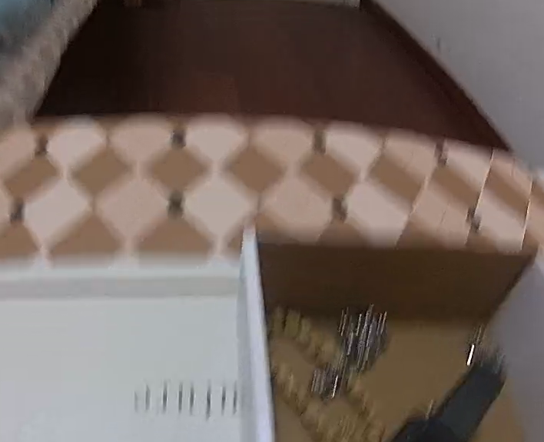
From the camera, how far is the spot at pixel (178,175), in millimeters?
about 360 mm
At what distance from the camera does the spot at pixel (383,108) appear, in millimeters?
about 1416 mm
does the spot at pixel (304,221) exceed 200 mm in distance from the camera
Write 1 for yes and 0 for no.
1
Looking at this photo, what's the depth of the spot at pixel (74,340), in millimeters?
about 247 mm
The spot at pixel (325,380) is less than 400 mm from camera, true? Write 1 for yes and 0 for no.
1
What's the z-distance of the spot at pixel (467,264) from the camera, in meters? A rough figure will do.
about 0.25 m
